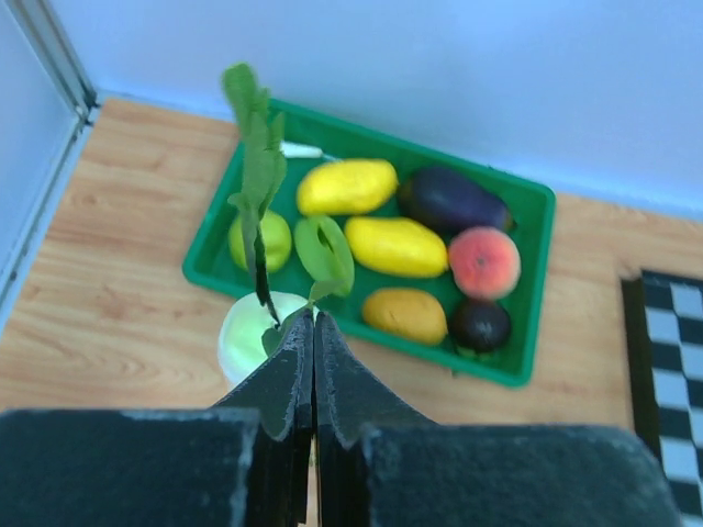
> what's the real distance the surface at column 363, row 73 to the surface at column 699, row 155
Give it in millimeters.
414
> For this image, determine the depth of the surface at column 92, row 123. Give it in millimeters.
606
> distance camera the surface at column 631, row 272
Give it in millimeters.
623
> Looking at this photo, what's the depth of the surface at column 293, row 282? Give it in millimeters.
539
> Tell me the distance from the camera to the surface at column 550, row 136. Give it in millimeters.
591
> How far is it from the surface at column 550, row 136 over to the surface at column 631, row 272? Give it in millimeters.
203
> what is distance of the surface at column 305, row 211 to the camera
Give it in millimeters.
548
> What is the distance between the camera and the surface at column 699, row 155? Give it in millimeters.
591
